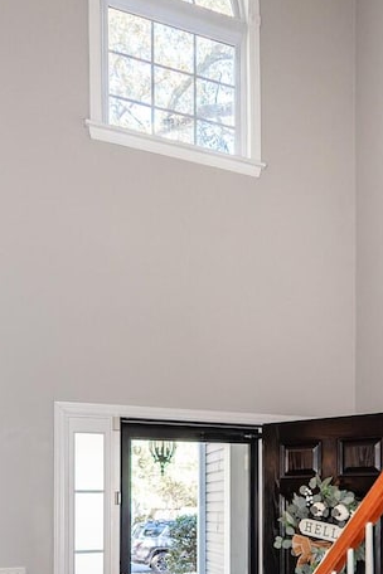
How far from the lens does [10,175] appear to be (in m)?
3.73

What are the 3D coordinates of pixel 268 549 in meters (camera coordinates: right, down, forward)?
(0.46, 1.55, 3.79)

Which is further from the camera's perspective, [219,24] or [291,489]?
[219,24]

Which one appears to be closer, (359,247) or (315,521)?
(315,521)

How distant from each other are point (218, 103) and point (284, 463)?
231 cm

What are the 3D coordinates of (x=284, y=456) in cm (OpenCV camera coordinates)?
(55, 100, 387)

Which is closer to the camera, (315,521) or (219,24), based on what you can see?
(315,521)

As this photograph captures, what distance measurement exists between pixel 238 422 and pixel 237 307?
0.69m

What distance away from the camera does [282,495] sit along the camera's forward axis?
381 centimetres

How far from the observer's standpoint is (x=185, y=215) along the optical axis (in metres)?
4.07

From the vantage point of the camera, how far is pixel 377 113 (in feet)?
14.2

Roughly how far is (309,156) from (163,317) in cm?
149

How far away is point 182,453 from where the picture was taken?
13.0 feet

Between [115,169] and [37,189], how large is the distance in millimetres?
460

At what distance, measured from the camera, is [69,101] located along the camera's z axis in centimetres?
393

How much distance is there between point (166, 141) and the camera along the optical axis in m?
4.09

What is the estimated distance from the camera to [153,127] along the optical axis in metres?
4.28

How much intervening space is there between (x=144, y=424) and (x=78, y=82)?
1.95 metres

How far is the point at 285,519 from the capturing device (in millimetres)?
3561

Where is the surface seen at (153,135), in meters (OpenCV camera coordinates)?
(-0.21, -0.86, 4.08)

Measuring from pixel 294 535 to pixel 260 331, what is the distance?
124 cm
